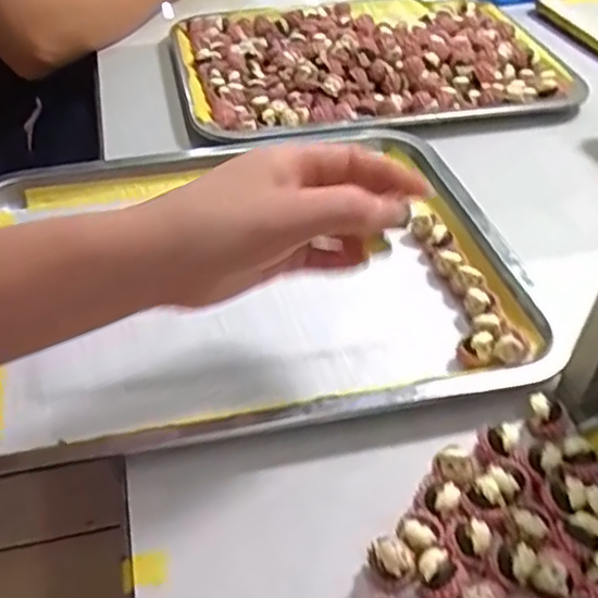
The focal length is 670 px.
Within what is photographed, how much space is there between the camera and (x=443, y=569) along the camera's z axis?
0.969 feet

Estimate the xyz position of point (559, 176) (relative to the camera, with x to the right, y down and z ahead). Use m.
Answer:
(0.204, -0.098, 0.555)

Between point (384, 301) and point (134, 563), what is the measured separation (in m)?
0.216

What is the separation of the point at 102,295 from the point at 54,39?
45.2 centimetres

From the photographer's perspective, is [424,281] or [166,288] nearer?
[166,288]

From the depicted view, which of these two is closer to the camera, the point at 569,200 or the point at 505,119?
the point at 569,200

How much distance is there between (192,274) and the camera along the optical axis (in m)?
0.302

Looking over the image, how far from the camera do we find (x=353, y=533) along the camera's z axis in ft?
1.060

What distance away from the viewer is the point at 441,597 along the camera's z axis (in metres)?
0.289

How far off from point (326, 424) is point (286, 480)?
0.113 feet

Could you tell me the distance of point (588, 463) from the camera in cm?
34.0

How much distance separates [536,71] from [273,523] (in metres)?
0.505

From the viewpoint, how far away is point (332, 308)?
42.1cm

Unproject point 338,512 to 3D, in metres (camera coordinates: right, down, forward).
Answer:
(0.018, 0.102, 0.331)

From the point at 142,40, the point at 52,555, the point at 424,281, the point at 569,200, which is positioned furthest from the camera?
the point at 52,555

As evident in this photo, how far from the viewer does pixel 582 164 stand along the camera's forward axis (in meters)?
0.570

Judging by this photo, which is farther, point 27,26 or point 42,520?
point 42,520

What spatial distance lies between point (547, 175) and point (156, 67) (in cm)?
43.4

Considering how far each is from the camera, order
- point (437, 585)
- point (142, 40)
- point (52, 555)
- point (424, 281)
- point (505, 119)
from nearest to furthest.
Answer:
point (437, 585) → point (424, 281) → point (505, 119) → point (142, 40) → point (52, 555)

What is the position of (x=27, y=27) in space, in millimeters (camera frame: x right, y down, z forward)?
(-268, -268, 634)

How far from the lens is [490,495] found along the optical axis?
0.321 metres

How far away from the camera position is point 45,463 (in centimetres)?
31.7

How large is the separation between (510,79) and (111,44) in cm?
40.7
